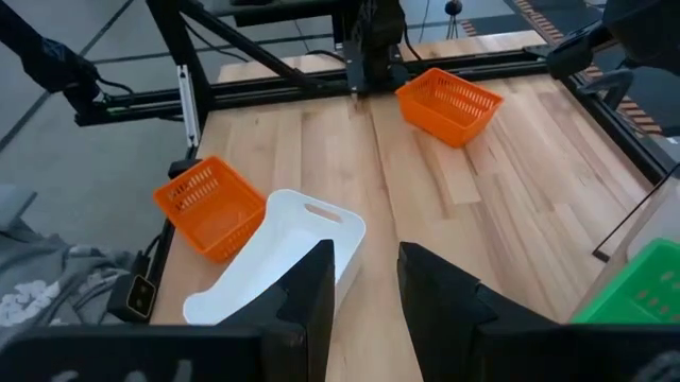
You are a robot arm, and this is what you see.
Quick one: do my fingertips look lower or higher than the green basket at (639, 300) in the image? higher
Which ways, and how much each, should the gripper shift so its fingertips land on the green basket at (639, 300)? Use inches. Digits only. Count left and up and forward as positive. -7.9, -3.9, 4.0
